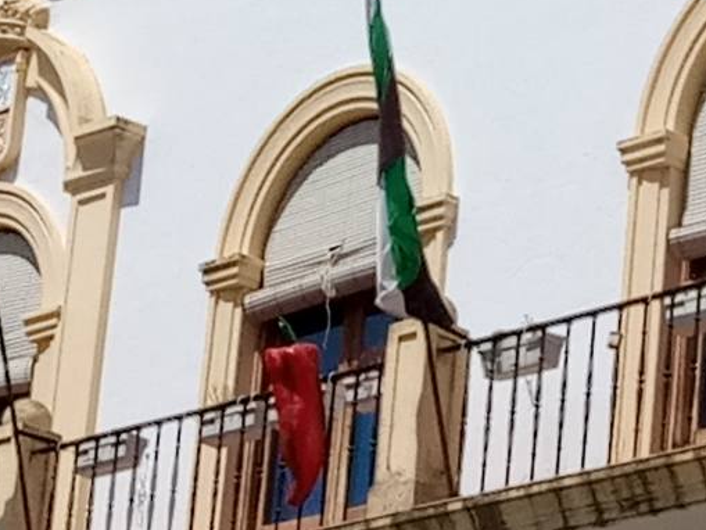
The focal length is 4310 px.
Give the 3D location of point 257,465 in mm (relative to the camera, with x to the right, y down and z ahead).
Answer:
(-486, 1018, 21935)

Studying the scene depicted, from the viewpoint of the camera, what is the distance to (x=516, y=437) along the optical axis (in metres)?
21.0

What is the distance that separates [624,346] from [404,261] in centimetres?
111

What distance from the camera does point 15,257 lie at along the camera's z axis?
24588 mm

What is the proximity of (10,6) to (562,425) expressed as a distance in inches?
236

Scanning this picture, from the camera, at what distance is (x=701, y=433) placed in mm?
20055

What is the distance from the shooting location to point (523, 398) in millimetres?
20946

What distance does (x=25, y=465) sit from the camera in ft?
73.4

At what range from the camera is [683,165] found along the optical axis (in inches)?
828

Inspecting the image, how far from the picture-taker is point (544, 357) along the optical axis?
68.3 feet

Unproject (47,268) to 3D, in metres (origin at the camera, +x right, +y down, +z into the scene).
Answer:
(-1.71, 0.02, 24.19)

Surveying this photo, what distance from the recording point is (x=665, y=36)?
21.2 meters

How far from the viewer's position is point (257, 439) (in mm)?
21949

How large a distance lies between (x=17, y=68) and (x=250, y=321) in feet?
8.90

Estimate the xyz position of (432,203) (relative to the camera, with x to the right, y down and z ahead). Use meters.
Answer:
(0.40, -0.31, 22.01)

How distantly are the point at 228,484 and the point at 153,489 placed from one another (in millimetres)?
646

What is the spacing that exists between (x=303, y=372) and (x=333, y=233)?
1.91m

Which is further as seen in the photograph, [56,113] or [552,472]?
[56,113]

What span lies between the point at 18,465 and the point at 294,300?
1742 millimetres

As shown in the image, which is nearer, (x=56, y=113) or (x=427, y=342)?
(x=427, y=342)
